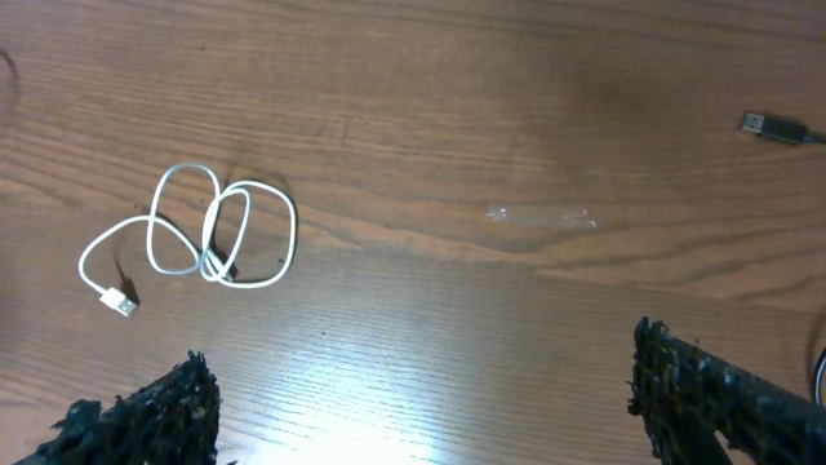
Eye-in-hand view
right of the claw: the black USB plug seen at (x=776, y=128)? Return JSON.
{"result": true}
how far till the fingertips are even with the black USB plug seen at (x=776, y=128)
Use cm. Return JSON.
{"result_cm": 24.3}
